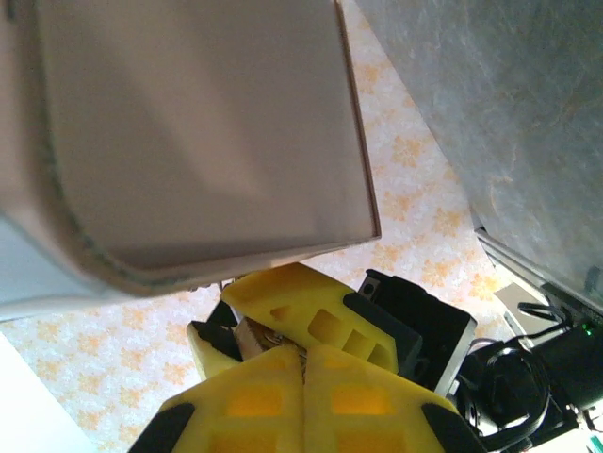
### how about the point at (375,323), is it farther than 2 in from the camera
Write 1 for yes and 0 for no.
1

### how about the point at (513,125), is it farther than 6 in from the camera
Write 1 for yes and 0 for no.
1

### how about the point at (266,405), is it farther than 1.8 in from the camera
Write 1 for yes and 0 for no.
1

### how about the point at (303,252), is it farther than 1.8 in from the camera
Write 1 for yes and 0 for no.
1

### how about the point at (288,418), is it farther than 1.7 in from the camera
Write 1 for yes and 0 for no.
1

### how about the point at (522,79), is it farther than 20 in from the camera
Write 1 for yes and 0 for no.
0

